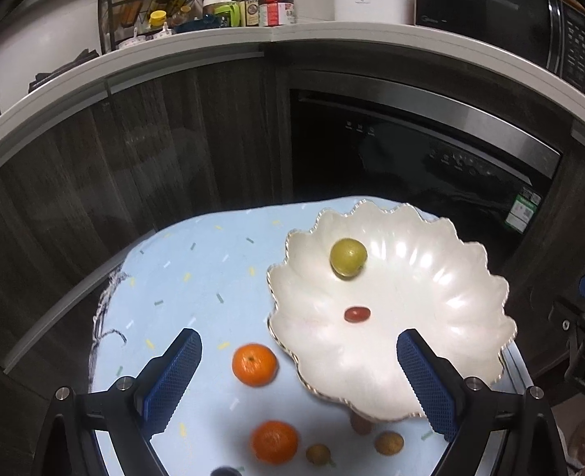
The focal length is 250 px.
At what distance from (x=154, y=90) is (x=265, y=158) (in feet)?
1.192

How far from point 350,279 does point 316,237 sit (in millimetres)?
72

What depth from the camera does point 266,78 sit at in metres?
0.535

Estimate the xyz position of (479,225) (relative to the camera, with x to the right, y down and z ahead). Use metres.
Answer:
(0.364, -0.034, 0.393)

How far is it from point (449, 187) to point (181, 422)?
555mm

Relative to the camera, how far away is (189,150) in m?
0.490

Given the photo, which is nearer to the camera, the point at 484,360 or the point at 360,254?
the point at 484,360

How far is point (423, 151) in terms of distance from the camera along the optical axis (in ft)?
1.363

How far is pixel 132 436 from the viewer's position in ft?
0.130

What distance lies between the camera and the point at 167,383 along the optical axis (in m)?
0.068

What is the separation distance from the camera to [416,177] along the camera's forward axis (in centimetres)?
45.5

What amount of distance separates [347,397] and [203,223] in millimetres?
366

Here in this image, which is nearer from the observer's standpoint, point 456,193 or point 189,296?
point 189,296

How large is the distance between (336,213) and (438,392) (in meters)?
0.288

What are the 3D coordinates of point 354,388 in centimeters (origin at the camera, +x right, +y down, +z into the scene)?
(6.0, 14.5, 20.8)

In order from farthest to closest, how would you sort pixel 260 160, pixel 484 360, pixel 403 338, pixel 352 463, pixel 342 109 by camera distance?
pixel 260 160 → pixel 342 109 → pixel 484 360 → pixel 352 463 → pixel 403 338

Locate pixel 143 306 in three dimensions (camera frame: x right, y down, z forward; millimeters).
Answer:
(-211, 92, 300)

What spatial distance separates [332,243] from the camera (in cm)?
33.4

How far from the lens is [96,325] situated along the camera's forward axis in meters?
0.268

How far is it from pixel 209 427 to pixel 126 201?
0.436 meters

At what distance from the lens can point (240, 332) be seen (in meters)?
0.279

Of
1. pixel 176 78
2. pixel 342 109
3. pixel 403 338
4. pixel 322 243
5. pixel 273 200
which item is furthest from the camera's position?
pixel 273 200

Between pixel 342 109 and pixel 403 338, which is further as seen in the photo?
pixel 342 109
